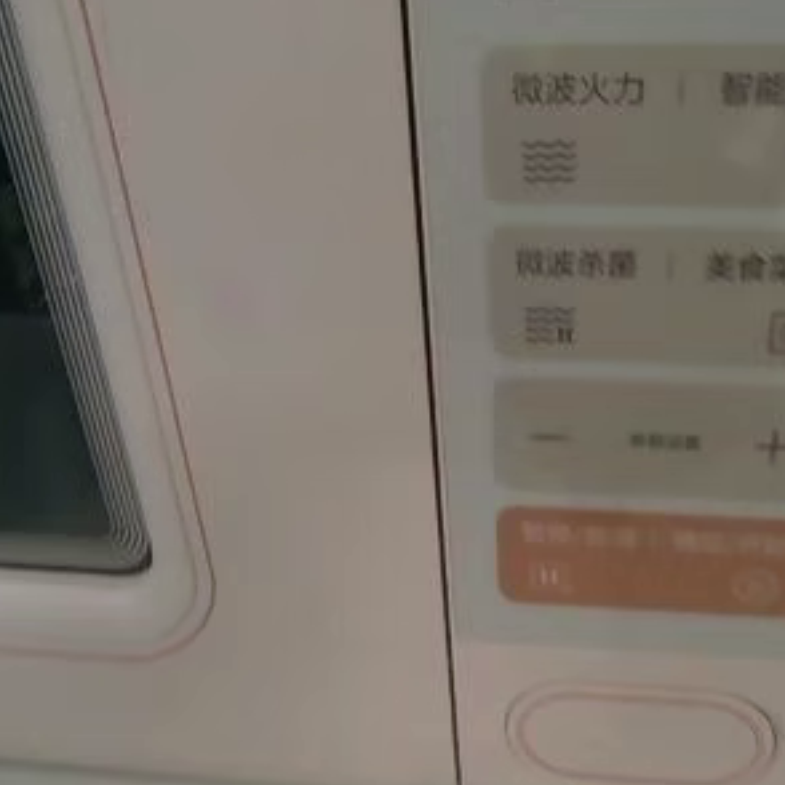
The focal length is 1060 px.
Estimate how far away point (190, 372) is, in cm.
19.0
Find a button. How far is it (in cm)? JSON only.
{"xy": [636, 738], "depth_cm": 22.5}
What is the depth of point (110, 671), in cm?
23.8
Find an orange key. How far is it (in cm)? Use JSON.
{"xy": [658, 562], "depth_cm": 19.7}
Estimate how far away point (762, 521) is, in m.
0.189
